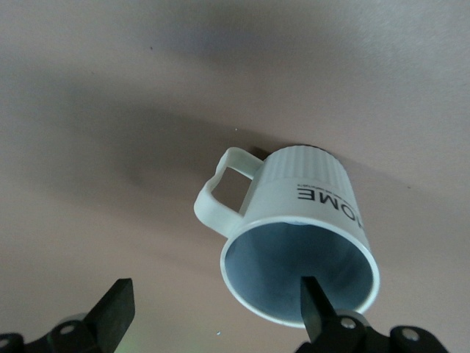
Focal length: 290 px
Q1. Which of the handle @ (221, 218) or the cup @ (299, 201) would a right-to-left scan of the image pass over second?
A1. the handle

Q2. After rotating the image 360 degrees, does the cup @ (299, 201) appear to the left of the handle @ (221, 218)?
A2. no

